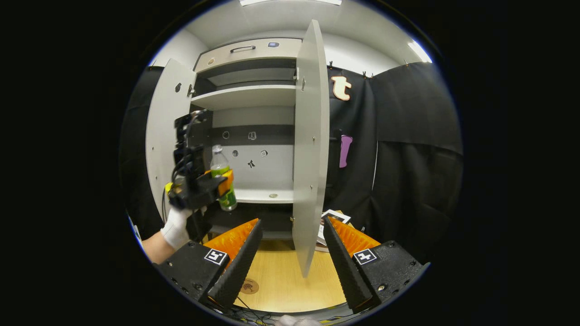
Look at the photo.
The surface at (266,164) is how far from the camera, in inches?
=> 26.9 inches
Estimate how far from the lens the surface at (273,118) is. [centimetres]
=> 61.8 centimetres
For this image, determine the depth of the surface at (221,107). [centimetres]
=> 52.2 centimetres
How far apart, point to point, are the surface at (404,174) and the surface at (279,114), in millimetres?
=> 912 millimetres
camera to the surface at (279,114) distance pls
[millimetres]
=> 611 millimetres
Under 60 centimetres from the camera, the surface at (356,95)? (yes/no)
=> no
